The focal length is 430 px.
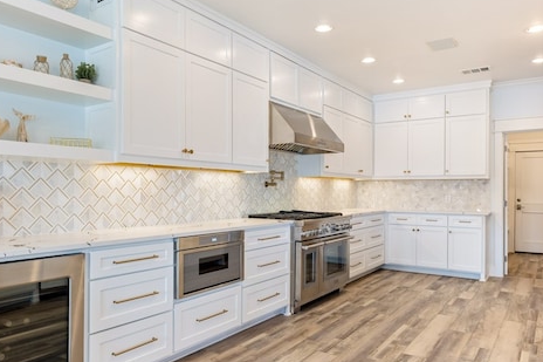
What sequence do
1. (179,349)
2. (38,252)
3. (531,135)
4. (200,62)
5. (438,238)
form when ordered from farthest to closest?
(531,135)
(438,238)
(200,62)
(179,349)
(38,252)

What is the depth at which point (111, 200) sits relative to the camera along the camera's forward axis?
3.01 meters

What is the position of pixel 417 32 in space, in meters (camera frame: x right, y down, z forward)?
(1.32, -1.35, 4.01)

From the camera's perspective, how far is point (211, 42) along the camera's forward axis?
137 inches

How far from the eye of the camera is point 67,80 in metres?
2.47

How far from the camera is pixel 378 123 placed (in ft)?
21.6

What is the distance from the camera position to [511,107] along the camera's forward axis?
5932 mm

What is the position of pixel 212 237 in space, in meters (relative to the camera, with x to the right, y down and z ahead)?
(-0.43, 0.41, 3.04)

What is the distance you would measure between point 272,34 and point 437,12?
1.40 metres

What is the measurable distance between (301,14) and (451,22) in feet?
4.28

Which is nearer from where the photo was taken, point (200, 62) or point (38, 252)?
point (38, 252)

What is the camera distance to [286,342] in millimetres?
3261

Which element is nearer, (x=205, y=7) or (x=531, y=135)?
(x=205, y=7)

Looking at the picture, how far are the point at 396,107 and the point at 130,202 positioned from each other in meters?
4.54

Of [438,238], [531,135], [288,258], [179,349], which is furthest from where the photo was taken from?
[531,135]

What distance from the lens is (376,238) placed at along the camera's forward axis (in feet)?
19.4

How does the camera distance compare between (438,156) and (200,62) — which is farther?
(438,156)

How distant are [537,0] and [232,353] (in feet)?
11.5

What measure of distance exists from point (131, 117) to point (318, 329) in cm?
228

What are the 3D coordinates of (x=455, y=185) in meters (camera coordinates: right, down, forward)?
(2.64, 0.07, 6.31)

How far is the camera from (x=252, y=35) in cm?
393

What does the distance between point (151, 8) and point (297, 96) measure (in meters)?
2.05

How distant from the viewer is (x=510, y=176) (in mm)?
8664
